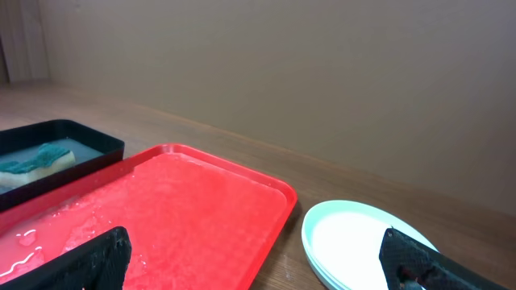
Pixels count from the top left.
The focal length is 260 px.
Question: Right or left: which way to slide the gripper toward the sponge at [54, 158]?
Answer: left

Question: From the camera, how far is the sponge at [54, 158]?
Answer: about 41.0 centimetres

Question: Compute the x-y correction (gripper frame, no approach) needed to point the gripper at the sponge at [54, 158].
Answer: 32.1 centimetres left, 12.0 centimetres down

